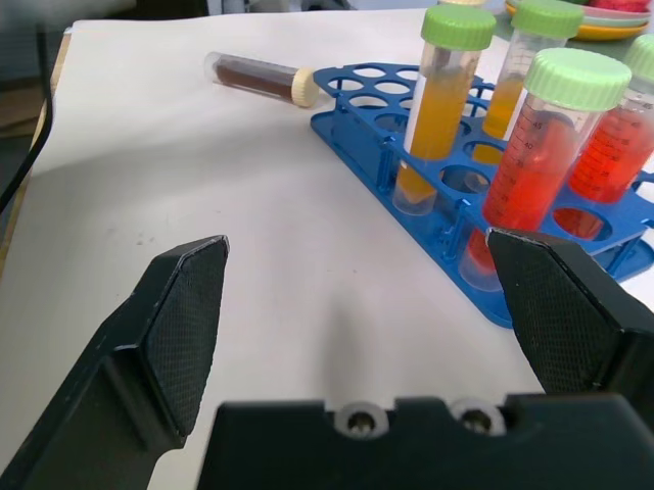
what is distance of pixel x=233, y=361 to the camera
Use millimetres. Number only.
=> 175
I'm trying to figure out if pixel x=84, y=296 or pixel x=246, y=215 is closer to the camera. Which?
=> pixel x=84, y=296
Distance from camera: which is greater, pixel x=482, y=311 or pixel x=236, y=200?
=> pixel x=236, y=200
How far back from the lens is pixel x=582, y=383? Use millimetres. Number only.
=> 68
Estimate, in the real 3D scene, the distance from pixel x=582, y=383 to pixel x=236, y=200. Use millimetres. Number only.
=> 223
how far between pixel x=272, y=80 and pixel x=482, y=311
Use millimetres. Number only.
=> 271
